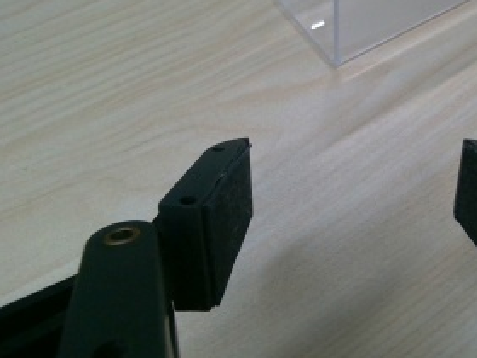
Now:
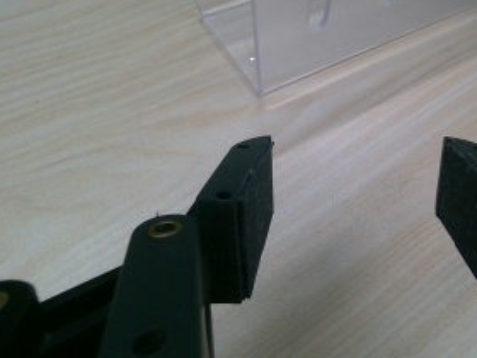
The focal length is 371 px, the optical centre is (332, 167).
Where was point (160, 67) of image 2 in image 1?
[232, 42]
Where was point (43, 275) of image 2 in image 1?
hidden
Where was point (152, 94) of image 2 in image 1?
[226, 70]
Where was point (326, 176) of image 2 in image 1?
[412, 149]
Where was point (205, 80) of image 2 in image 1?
[277, 53]
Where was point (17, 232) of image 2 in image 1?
[113, 212]
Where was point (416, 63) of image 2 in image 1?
out of view
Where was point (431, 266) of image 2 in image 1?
out of view
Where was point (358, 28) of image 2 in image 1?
out of view
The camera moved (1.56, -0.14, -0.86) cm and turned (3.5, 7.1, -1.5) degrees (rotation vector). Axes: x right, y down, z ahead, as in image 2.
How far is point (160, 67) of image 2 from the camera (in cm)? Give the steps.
In image 1: (232, 42)
Lens distortion: small
Without the rotation = (232, 42) rotated by (-3.5, -7.1, 1.5) degrees = (186, 59)
Parallax in x = 186 - 160 = 26 px
Pixels from centre = 186 - 332 = -146 px
Depth = (focal length · move right - pixels from centre · move ahead) / parallax = (371 · 1.56 - (-146) · (-0.86)) / 26 = (578.76 - 125.56) / 26 = 453.2 / 26 = 17.4 cm
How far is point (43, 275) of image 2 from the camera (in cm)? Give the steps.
In image 1: hidden, so can't triangulate
Depth ≈ 12.3 cm
